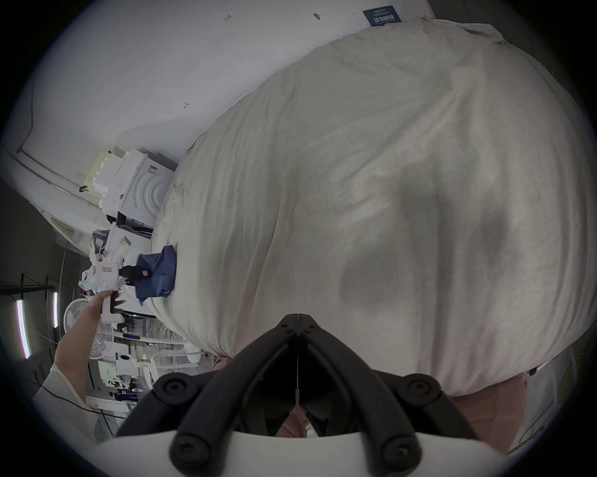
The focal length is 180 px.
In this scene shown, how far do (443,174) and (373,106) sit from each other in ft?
0.538

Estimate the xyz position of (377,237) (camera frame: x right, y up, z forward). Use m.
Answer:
(0.080, 0.002, 0.167)

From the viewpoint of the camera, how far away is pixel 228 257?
301mm

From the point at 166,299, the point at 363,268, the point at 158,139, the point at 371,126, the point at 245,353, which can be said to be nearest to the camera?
the point at 245,353

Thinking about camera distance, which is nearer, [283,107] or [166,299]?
[283,107]

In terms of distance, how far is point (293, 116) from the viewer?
324 mm

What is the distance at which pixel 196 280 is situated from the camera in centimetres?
35.3

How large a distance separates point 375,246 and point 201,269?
1.134 feet

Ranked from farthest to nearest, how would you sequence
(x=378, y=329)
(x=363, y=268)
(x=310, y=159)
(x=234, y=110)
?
1. (x=234, y=110)
2. (x=310, y=159)
3. (x=363, y=268)
4. (x=378, y=329)

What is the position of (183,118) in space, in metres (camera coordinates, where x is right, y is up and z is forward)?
(-0.831, 0.873, 0.903)

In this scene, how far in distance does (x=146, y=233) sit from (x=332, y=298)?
58.50 inches

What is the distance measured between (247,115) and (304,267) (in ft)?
1.955

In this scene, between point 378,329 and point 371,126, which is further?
point 371,126

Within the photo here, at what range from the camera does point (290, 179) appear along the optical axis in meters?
0.265

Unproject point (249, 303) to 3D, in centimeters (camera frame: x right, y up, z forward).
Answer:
(-7.2, -9.5, 24.1)

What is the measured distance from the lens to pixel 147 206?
1030 mm

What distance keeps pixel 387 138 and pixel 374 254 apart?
15.2cm

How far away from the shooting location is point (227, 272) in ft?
0.952

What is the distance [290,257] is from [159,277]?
514 millimetres

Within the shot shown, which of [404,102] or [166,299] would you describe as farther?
[166,299]

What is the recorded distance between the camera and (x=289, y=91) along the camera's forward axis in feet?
1.321

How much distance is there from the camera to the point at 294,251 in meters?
0.222

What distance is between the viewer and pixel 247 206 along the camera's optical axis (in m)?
0.309
